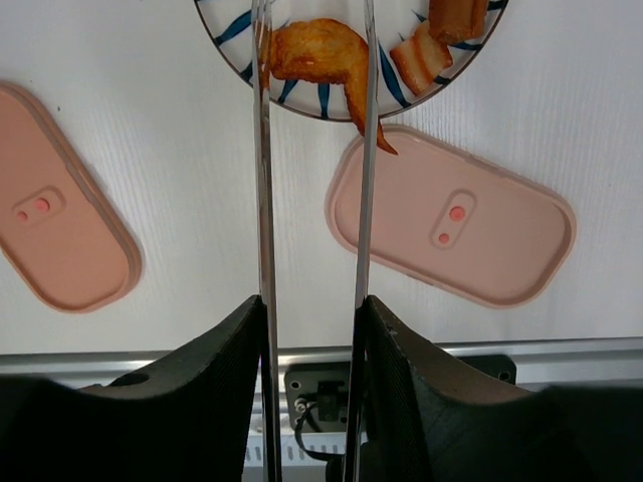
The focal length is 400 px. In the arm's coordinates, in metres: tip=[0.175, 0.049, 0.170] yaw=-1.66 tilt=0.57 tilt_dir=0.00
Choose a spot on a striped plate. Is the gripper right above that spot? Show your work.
Striped plate: pixel (224, 17)
Where the gripper would land: (326, 208)
Error right in the picture ~ -0.068 m
Error up in the picture ~ 0.128 m
Picture right, in the arm's axes = (cos(yaw), sin(yaw)) = (cos(-1.66), sin(-1.66)) = (-0.089, -0.996)
Picture up, in the arm's axes = (-sin(yaw), cos(yaw)) = (0.996, -0.089)
Move = error right * picture right + error up * picture up = -0.068 * (-0.089, -0.996) + 0.128 * (0.996, -0.089) = (0.134, 0.056) m
Goal = tip + move = (0.175, 0.049) + (0.134, 0.056) = (0.309, 0.105) m
Length of the move = sqrt(0.134**2 + 0.056**2) = 0.145 m
Lined up (within 0.02 m)? 0.145 >= 0.02, so no
